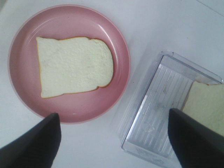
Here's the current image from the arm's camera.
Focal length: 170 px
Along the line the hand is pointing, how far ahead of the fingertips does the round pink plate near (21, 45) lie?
20.5 centimetres
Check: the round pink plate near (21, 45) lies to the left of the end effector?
Yes
